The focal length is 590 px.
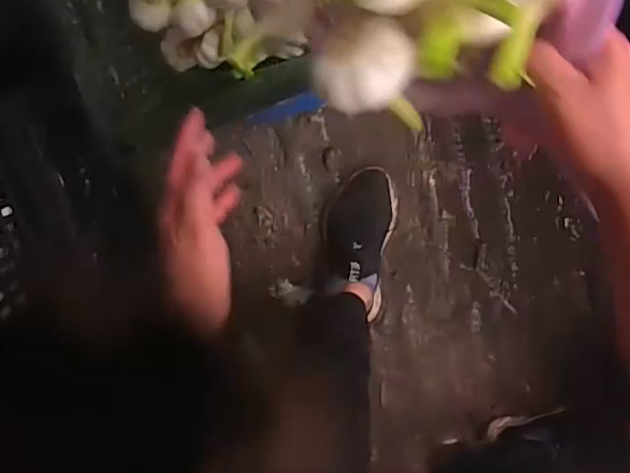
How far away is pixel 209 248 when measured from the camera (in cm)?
40.0

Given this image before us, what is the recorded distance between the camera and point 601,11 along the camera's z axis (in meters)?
0.264

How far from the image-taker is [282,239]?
0.891 meters

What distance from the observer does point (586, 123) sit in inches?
11.37

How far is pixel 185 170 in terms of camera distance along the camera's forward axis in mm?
412

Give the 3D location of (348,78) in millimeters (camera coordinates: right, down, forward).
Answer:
(17, -84, 308)

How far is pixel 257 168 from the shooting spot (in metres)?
0.854

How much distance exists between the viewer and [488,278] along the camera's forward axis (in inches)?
35.07

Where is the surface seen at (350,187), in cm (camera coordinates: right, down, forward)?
(5.1, -7.1, 85.0)

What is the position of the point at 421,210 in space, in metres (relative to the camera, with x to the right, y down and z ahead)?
(0.157, -0.038, 0.863)

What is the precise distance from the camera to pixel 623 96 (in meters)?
0.287

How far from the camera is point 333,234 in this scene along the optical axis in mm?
875
